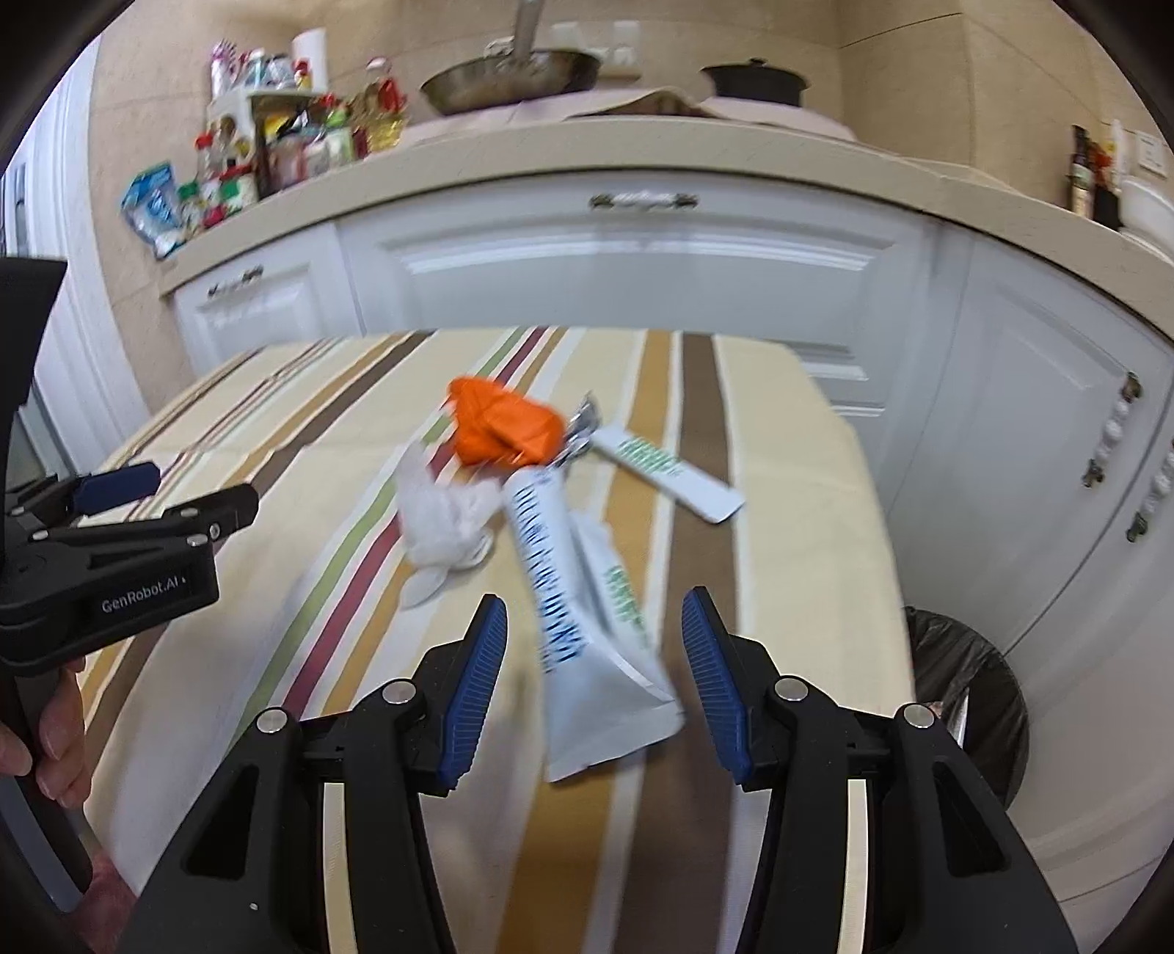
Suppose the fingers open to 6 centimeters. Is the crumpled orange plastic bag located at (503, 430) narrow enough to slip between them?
yes

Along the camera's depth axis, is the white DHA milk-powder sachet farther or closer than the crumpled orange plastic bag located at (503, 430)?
closer

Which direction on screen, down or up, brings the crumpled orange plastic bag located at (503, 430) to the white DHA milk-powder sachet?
down

